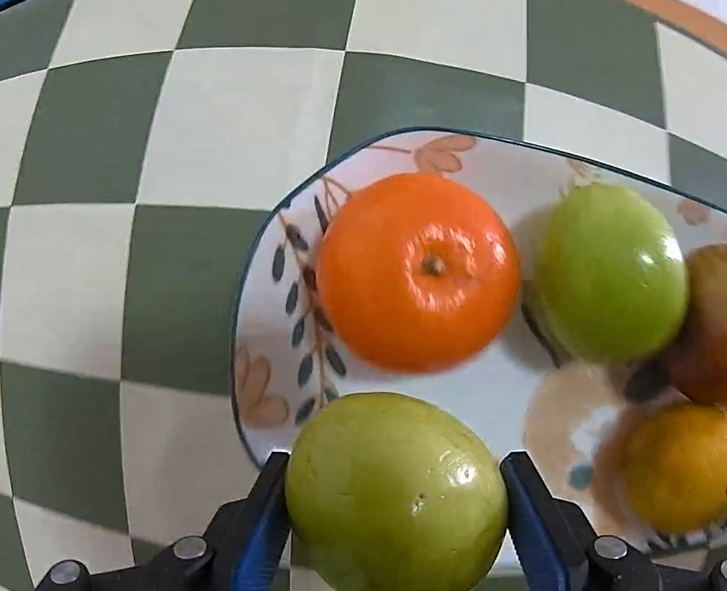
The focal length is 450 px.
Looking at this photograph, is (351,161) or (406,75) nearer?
(351,161)

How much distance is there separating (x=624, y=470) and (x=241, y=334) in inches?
6.28

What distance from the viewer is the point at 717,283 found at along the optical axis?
121mm

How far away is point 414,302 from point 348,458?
0.149 ft

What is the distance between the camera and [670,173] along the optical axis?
6.93 inches

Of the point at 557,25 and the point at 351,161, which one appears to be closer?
the point at 351,161

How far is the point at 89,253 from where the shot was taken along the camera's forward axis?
6.69 inches

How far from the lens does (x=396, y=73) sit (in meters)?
0.174

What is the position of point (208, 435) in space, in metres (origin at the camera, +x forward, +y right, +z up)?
(0.170, -0.065, -0.056)

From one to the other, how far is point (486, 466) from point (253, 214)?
0.128 metres

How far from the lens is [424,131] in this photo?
0.479 feet

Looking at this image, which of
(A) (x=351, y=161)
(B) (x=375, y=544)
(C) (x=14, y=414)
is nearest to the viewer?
(B) (x=375, y=544)

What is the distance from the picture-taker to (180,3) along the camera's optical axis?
17.2 centimetres

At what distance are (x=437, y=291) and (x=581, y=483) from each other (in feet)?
0.393

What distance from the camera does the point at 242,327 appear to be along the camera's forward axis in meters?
0.142

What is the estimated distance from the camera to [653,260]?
11.5 centimetres

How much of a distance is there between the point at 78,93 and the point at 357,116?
14.1cm

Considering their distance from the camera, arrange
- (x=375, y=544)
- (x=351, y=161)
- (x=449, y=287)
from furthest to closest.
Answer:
1. (x=351, y=161)
2. (x=449, y=287)
3. (x=375, y=544)

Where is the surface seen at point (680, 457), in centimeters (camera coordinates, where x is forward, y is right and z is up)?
(12.4, 11.5, -5.6)

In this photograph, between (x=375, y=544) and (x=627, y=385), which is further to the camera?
(x=627, y=385)

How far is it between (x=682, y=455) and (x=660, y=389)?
48 millimetres

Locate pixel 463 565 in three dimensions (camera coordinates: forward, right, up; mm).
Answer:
(81, 21, -58)

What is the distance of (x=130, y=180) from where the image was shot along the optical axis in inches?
6.73
